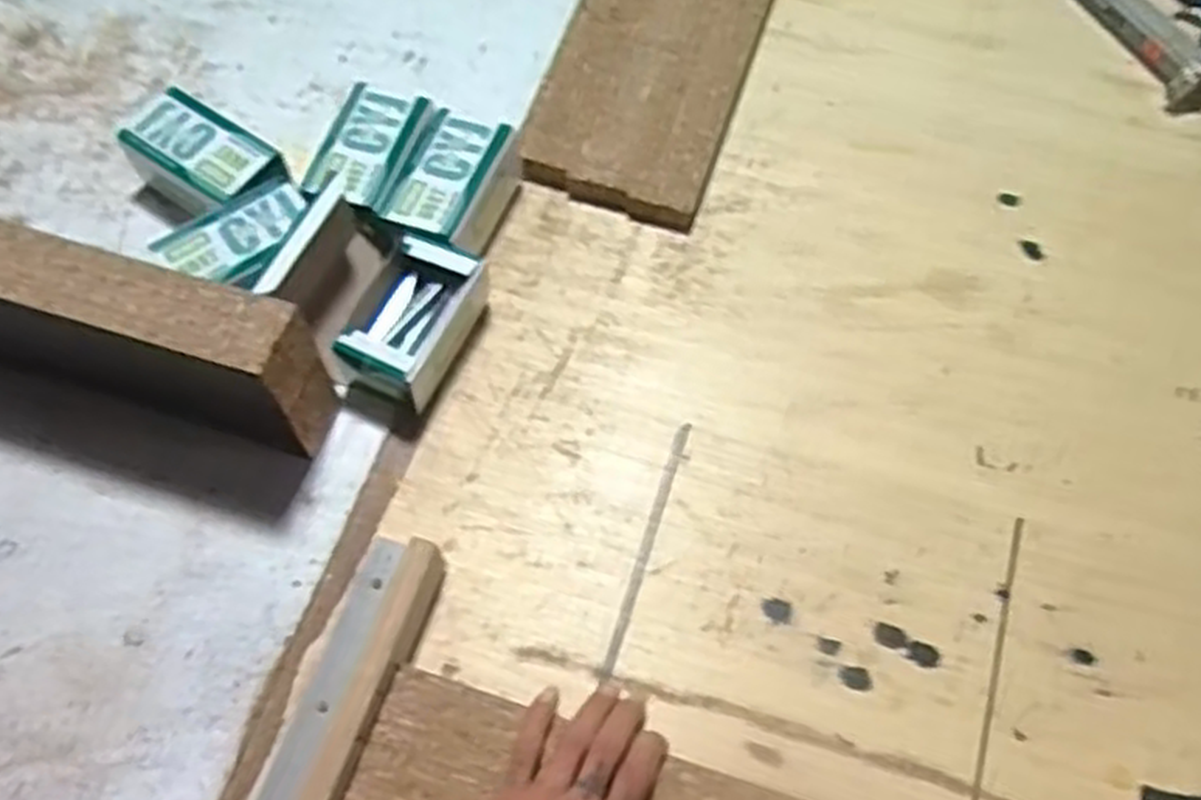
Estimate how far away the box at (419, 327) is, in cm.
68.2
